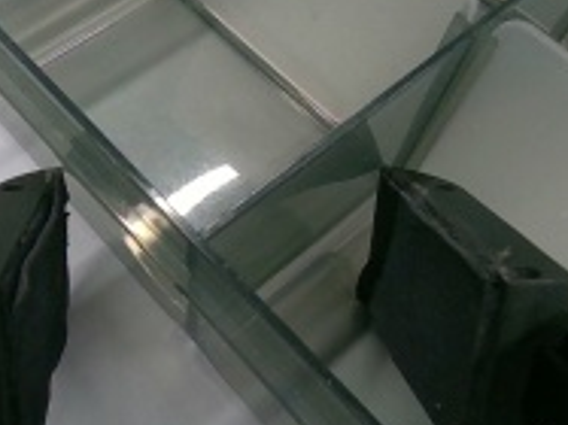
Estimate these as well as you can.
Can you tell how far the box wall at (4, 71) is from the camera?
3.1 inches.
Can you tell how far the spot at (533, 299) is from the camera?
2.7 inches.
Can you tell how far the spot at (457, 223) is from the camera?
3.1 inches.
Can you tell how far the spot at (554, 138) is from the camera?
3.6 inches.
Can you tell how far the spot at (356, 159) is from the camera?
3.3 inches.
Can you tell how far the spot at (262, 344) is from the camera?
2.7 inches.
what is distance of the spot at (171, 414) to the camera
3.9 inches.
